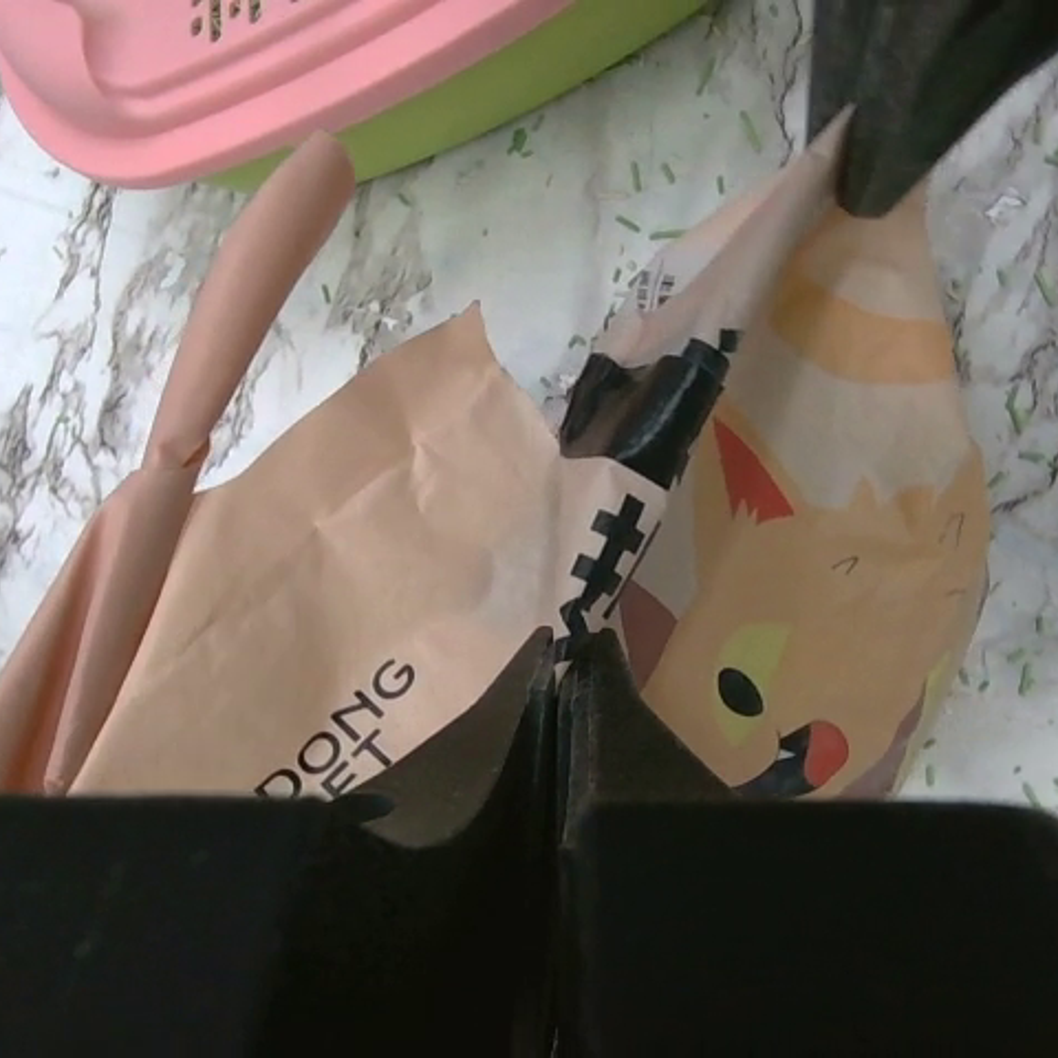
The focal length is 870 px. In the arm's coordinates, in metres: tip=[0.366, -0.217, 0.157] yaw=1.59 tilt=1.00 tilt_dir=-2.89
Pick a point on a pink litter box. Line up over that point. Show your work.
Pink litter box: pixel (148, 93)
Going straight down, the gripper lands at: (729, 633)
Offset right in the image ≈ -0.140 m
Offset up in the image ≈ 0.153 m
Image right, in the arm's axes = (cos(yaw), sin(yaw)) = (cos(1.59), sin(1.59)) = (-0.019, 1.000)
Image up, in the arm's axes = (-sin(yaw), cos(yaw)) = (-1.000, -0.019)
Move = offset right · image right + offset up · image up = -0.140 · (-0.019, 1.000) + 0.153 · (-1.000, -0.019) = (-0.150, -0.143) m
New position = tip + move = (0.366, -0.217) + (-0.150, -0.143) = (0.216, -0.360) m
Distance to move = √((-0.150)² + (-0.143)²) = 0.207 m
Lined up to begin with (within 0.02 m)? 0.207 ≥ 0.02, so no
